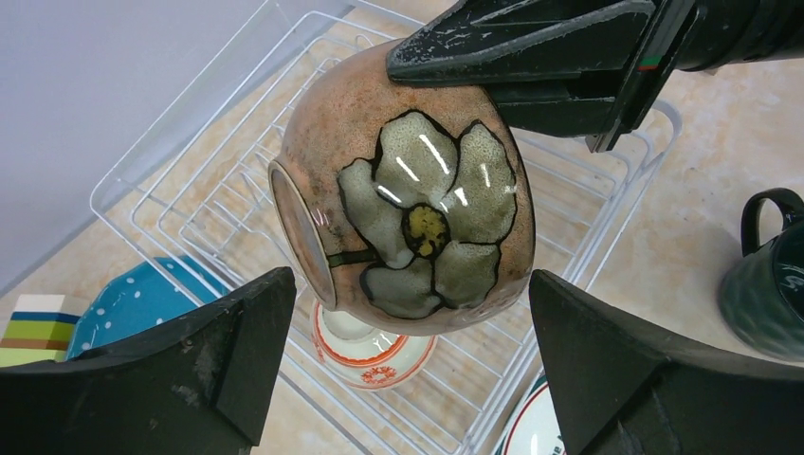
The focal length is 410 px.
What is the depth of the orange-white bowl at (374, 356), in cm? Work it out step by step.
True size ≈ 8.9 cm
Edges: (312, 339), (420, 369)
Apparent size = sqrt((420 - 312)^2 + (369 - 339)^2) = 112 px
Distance = focal length * true size / apparent size = 410 * 8.9 / 112 = 32.6 cm
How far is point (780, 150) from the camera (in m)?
0.367
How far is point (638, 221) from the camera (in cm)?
37.1
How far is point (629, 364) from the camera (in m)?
0.081
